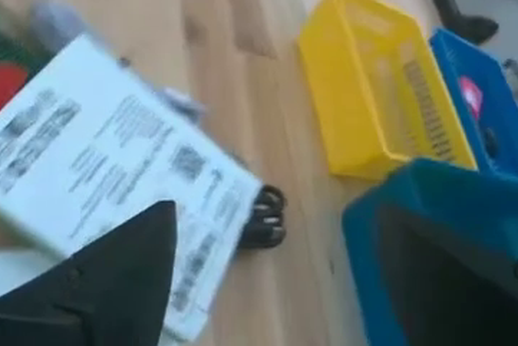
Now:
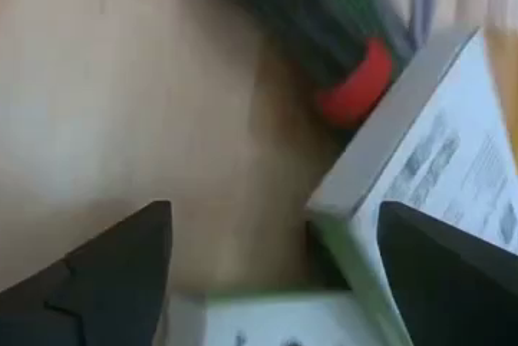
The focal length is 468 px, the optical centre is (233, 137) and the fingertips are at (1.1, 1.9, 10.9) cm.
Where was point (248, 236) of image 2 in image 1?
out of view
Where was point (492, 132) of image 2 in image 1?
[135, 96]
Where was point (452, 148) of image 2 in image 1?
[71, 112]
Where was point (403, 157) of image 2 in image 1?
[0, 124]
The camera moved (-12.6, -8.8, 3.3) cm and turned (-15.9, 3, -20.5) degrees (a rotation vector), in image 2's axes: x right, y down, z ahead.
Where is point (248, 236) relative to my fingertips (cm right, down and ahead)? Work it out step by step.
Match in image 1: out of view, so can't triangulate
Depth by eye ≈ 14.2 cm
Right of the camera = (x − centre x) × depth / focal length = (248 − 233) × 14.2 / 468 = 0.5 cm
Down from the camera = (y − centre y) × depth / focal length = (236 − 137) × 14.2 / 468 = 3.0 cm
From the fingertips = (right, down, depth) − fingertips = (0.5, 3.0, 14.2) − (1.1, 1.9, 10.9) = (-0.6, 1.1, 3.3) cm
Between the fingers? no
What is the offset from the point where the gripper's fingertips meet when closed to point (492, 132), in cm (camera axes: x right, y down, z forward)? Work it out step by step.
Match in image 1: (135, 96)
Lens distortion: small
Corrected for the turn = (135, 96) rotated by (15.9, -3, 20.5) degrees = (148, -81)
Disparity in x = 148 − 492 = -344 px
Pixels from centre = 148 − 233 = -85 px
Depth = (focal length × move right − pixels from centre × move ahead) / disparity = (468 × (-12.6) − (-85) × 3.3) / (-344) = (-5896.8 − (-280.5)) / (-344) = -5616.3 / (-344) = 16.3 cm
Right of the camera = (x − centre x) × depth / focal length = (492 − 233) × 16.3 / 468 = 9.0 cm
Down from the camera = (y − centre y) × depth / focal length = (132 − 137) × 16.3 / 468 = -0.2 cm
From the fingertips = (right, down, depth) − fingertips = (9.0, -0.2, 16.3) − (1.1, 1.9, 10.9) = (7.9, -2.1, 5.4) cm
Between the fingers? no
